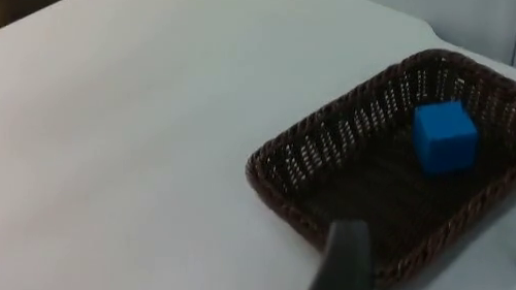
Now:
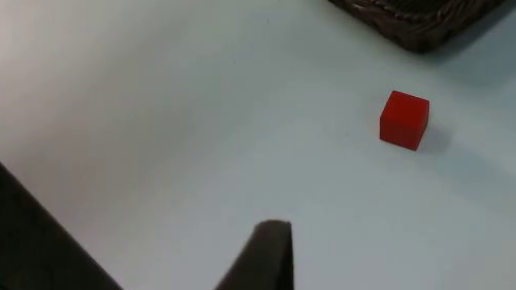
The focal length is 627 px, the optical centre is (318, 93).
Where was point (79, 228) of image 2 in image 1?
out of view
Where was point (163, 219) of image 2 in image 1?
out of view
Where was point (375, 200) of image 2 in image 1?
out of view
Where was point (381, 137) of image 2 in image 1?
out of view
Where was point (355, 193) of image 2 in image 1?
out of view
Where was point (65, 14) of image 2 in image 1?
[34, 242]
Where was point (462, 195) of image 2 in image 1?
out of view
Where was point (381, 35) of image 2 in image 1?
hidden
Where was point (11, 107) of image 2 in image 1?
out of view
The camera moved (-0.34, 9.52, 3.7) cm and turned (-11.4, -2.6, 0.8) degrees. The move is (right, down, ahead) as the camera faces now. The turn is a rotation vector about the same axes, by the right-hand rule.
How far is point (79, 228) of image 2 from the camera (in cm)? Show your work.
Same point in image 1: out of view, so can't triangulate
Depth by eye ≈ 44.6 cm
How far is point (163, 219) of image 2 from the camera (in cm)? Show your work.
Same point in image 1: out of view, so can't triangulate
Depth by eye ≈ 44.6 cm
